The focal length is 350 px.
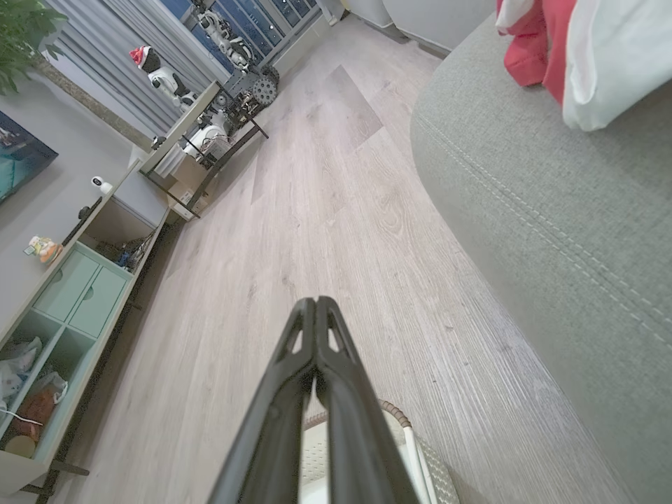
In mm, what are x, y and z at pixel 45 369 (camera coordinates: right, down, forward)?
(-1297, 525, 1448)

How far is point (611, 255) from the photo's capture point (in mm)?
182

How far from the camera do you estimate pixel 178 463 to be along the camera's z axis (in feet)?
2.932

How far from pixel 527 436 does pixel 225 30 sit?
11.069ft

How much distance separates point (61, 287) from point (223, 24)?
2484 millimetres

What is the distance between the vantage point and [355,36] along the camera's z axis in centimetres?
236.4

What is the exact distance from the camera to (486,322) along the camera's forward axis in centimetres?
58.3

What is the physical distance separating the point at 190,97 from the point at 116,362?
7.989 ft

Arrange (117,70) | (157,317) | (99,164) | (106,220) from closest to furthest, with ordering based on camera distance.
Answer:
(157,317) < (106,220) < (99,164) < (117,70)

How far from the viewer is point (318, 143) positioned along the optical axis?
1605 millimetres

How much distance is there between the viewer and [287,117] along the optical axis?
2288 millimetres

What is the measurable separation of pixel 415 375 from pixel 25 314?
161.9 cm

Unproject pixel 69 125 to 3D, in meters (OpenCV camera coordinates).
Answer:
(-2.034, -0.967, 2.496)

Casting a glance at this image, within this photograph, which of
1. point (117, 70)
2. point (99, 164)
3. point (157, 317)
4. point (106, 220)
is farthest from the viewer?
point (117, 70)

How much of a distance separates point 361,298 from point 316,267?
0.787 feet

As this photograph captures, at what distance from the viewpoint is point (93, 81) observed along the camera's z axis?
2.945 metres

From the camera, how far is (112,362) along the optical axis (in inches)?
69.40

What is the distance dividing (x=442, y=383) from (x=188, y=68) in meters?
3.715

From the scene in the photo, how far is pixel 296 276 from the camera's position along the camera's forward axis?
104.6 centimetres

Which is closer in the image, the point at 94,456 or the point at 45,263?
the point at 94,456

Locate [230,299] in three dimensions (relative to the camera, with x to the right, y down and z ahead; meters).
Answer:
(-0.390, 0.177, 1.262)

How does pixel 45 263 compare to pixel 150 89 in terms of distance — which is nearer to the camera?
pixel 45 263

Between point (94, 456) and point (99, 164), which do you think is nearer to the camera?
point (94, 456)
